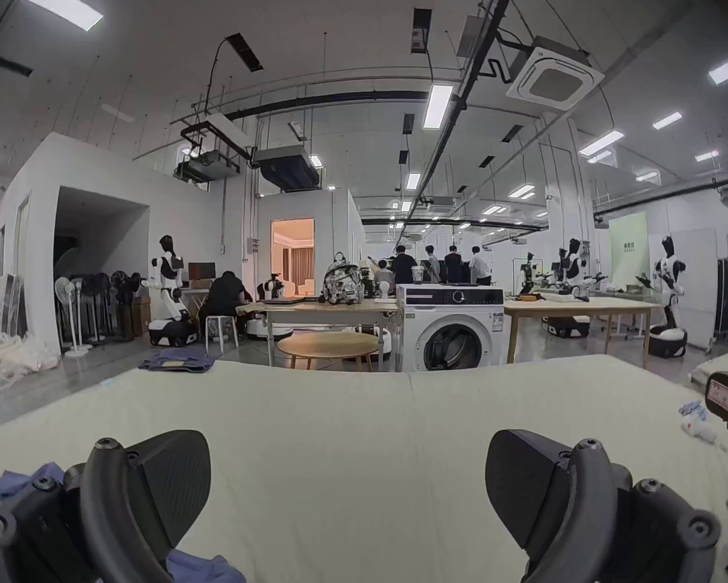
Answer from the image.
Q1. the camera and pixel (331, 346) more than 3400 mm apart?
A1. No

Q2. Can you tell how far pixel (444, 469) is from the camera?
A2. 40.8 cm

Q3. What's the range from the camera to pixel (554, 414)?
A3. 54.7 cm

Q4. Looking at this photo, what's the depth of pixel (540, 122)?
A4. 528.3 cm

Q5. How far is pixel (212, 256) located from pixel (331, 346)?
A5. 512.1 cm

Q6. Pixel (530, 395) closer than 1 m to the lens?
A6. Yes

